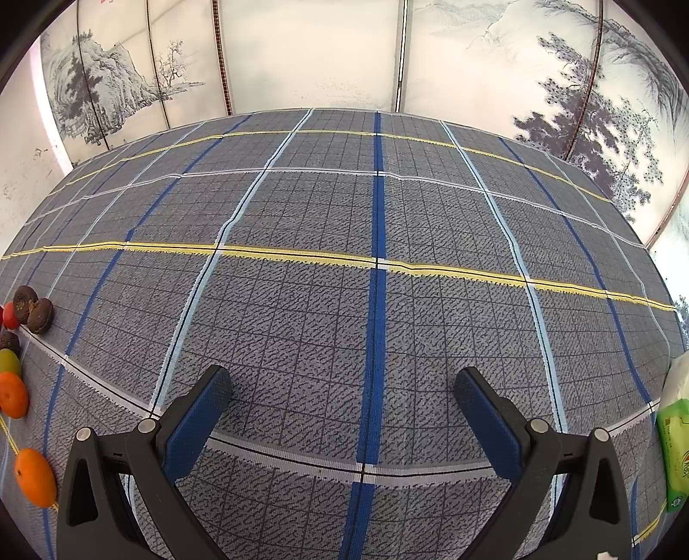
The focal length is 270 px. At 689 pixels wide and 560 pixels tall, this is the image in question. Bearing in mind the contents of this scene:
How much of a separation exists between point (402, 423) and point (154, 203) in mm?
273

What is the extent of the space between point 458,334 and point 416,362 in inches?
1.12

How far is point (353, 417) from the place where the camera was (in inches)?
4.05

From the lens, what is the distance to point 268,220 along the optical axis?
17.7 centimetres

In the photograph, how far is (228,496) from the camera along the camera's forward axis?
0.258ft

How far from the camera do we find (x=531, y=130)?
460 mm

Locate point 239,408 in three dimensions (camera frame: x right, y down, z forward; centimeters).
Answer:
(-4.6, 5.1, 10.4)

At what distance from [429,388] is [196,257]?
16.0 cm

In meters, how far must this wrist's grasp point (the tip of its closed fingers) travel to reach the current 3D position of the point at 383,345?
0.022

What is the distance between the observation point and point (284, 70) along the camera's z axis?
513mm

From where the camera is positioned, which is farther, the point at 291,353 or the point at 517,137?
the point at 517,137

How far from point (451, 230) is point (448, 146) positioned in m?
0.175

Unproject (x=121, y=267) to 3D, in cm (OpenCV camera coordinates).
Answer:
(-17.4, -2.0, 15.3)

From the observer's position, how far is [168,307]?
13.4cm

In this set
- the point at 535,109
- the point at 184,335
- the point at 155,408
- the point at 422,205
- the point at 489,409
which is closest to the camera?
the point at 489,409

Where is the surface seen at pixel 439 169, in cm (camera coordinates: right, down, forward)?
(9.5, -12.2, 22.9)

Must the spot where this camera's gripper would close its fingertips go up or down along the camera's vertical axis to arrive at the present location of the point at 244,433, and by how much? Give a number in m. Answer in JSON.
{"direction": "down", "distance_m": 0.024}

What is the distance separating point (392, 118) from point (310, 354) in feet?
1.193

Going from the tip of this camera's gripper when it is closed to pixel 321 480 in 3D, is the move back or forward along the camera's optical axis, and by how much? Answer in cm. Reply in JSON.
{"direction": "back", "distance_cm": 4.3}

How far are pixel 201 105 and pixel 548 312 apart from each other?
1035mm

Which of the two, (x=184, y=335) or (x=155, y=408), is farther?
(x=184, y=335)

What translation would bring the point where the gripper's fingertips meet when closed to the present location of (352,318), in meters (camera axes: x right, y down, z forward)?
(0.004, -0.024, 0.002)

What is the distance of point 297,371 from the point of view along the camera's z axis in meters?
0.115

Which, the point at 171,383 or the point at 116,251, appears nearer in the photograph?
the point at 171,383

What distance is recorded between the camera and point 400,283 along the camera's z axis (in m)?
0.145

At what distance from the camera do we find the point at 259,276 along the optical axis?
148 millimetres

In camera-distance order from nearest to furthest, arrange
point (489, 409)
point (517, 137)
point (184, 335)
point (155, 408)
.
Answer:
1. point (489, 409)
2. point (155, 408)
3. point (184, 335)
4. point (517, 137)
